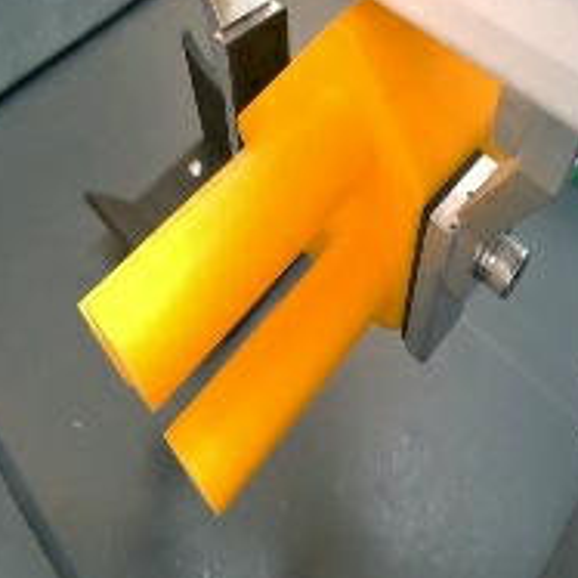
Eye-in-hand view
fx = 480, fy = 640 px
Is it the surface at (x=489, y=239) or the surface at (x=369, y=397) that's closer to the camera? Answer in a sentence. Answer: The surface at (x=489, y=239) and the surface at (x=369, y=397) differ in depth, and the closer of them is the surface at (x=489, y=239).
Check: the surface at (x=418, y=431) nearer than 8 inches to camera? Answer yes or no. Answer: no
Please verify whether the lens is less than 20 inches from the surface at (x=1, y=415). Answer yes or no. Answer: yes
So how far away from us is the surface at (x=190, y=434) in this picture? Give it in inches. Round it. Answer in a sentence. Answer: Looking through the camera, the surface at (x=190, y=434) is about 5 inches away.
